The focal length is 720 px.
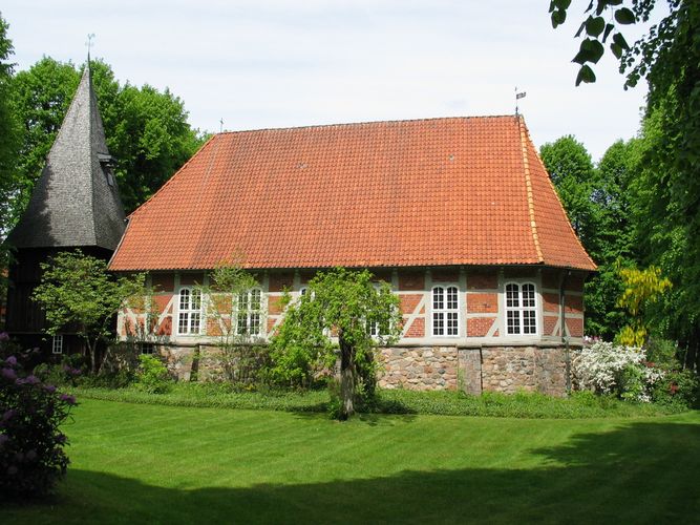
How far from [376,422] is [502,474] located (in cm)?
566

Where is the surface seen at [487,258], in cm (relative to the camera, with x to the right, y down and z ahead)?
(408, -11, 2148)

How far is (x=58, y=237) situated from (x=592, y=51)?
24.0 m

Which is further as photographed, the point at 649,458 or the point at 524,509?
the point at 649,458

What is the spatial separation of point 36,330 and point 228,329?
8068 mm

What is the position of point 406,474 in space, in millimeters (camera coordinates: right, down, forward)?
(924, 3448, 11797)

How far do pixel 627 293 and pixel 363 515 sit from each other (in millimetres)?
22560

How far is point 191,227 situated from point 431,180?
847 centimetres

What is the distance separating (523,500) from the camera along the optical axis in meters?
9.97

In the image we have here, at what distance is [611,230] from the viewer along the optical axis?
112 ft

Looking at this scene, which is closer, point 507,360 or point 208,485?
point 208,485

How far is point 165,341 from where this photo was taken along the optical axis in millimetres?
24172

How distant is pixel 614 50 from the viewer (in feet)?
17.0

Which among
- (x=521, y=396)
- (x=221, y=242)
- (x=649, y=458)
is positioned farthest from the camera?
(x=221, y=242)

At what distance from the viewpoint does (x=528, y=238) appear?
71.6 feet

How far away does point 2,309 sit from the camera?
31.0 m

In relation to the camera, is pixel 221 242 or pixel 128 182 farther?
pixel 128 182

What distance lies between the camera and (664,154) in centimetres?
937

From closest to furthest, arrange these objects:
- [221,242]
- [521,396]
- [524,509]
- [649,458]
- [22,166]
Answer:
[524,509] → [649,458] → [521,396] → [221,242] → [22,166]

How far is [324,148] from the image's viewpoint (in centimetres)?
2650

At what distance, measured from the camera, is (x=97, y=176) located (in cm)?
2780

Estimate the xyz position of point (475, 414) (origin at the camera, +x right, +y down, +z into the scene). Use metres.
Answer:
(3.27, 3.94, 18.80)

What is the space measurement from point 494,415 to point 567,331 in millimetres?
4932
